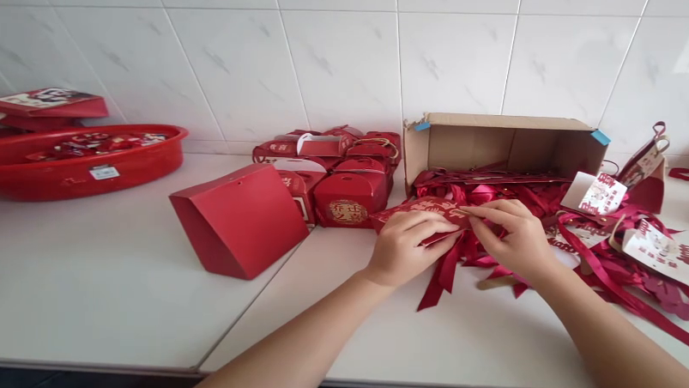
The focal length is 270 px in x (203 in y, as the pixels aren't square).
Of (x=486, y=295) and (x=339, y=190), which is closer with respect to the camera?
(x=486, y=295)

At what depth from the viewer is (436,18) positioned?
48.7 centimetres

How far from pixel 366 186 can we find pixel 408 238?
0.567 ft

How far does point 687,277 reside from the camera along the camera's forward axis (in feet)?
0.807

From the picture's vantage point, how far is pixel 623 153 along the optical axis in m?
0.527

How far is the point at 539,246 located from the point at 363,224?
287 millimetres

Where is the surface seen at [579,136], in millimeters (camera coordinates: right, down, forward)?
(432, -138, 395)

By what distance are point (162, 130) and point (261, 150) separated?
0.323 m

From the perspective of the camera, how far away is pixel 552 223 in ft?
1.204

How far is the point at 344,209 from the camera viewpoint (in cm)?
46.3

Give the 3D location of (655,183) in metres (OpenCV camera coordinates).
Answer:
(0.541, -0.014, 0.338)

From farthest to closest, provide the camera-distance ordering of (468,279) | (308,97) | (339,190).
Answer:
(308,97) > (339,190) > (468,279)

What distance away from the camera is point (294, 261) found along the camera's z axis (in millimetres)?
442

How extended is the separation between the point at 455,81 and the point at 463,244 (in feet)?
1.607

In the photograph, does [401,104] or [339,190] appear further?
[401,104]

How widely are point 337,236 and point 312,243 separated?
38mm

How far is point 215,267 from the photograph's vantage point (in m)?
0.438

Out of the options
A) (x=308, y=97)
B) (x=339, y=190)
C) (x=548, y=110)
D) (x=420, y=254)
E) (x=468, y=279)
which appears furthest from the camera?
(x=308, y=97)

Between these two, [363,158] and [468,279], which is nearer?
[468,279]

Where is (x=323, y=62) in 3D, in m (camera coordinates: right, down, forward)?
(-0.050, -0.405, 0.641)

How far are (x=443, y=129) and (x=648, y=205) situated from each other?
0.446 meters

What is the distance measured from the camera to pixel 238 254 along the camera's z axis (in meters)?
0.397

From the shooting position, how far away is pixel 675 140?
1.459 feet
